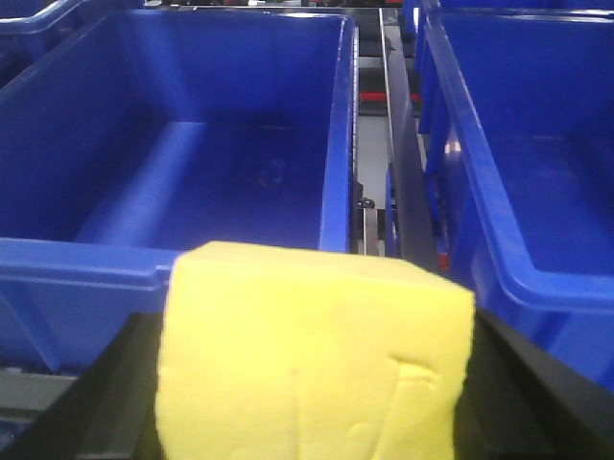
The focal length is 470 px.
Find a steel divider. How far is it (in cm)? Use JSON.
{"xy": [408, 192], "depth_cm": 56.1}
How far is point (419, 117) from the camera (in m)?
0.643
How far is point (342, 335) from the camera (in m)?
0.079
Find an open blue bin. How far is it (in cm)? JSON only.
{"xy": [222, 163], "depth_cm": 66.6}
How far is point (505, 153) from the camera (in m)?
0.668
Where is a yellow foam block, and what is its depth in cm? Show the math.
Pixel: (312, 356)
Edges: (159, 348), (466, 368)
Apparent size = √((466 − 159)² + (368 − 348)²) = 308 px
True size ≈ 5.4 cm
Distance = focal length × true size / apparent size = 470 × 5.4 / 308 = 8.2 cm
